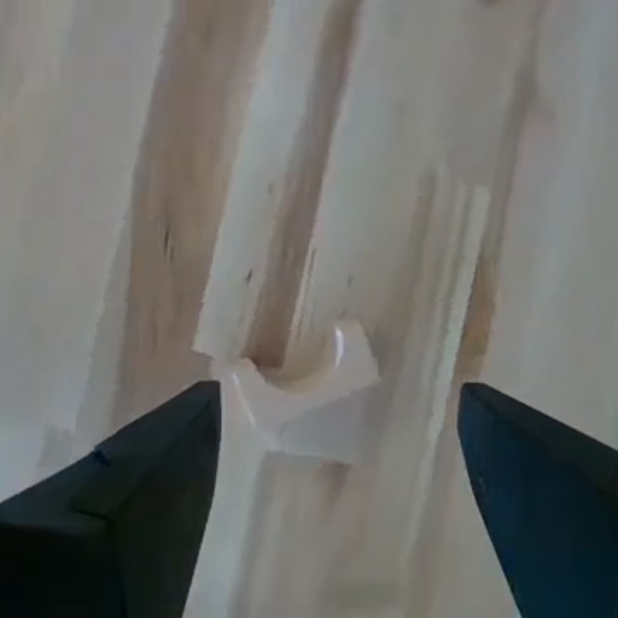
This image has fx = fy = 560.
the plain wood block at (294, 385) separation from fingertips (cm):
16.9
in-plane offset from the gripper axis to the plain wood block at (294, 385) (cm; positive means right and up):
-1.3, -7.2
